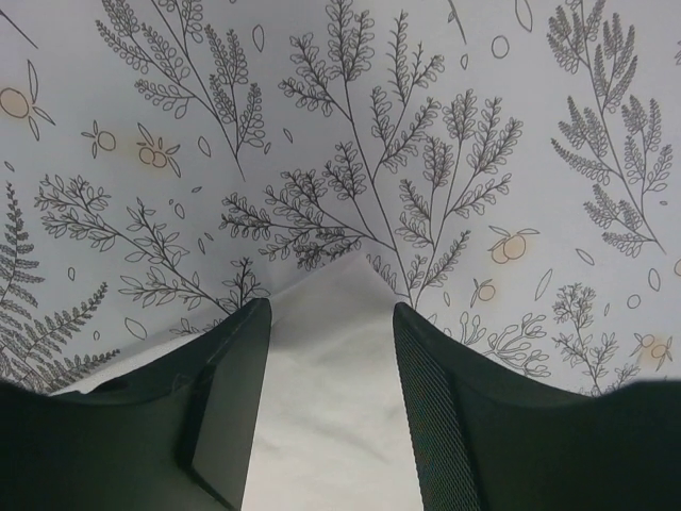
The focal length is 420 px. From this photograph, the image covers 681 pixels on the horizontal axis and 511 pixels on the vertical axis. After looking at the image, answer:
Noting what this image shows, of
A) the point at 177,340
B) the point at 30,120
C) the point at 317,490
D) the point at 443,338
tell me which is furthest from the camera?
the point at 317,490

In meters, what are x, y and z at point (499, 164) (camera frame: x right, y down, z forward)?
(0.058, -0.033, 0.143)

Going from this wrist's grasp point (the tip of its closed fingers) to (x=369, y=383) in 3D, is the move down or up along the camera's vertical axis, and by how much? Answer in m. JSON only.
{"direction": "down", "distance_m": 0.034}

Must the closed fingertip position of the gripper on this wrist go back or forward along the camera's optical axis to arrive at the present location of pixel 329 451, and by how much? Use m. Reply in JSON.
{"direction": "forward", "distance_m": 0.037}

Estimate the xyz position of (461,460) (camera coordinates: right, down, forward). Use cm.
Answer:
(2.1, 3.3, 6.8)

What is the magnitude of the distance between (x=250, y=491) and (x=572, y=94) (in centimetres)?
20.8

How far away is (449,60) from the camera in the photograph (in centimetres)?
12.9

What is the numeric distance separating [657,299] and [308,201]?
0.148 m

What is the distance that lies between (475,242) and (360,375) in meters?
0.070

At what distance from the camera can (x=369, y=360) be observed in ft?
0.555

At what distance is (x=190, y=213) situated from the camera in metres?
0.142

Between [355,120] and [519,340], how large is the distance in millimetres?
111

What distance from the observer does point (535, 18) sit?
12.6cm

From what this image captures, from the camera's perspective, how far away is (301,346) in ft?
0.539

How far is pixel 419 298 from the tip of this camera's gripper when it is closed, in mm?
37

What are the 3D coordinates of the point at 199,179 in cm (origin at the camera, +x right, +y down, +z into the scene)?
(-4.4, -2.6, 13.7)

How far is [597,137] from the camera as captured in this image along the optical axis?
142 mm

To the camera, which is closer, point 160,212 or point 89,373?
point 160,212

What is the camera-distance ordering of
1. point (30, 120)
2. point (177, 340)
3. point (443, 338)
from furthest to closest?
point (177, 340)
point (30, 120)
point (443, 338)

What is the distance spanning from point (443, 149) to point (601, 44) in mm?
58

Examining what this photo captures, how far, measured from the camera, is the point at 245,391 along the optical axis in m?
0.109

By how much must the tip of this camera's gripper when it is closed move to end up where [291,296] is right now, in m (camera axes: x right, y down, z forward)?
(-0.014, -0.004, 0.007)

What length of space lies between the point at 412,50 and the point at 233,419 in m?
0.116

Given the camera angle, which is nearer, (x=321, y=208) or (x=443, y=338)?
(x=443, y=338)

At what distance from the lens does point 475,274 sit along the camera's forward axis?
158 mm

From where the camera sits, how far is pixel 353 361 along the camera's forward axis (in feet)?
0.554
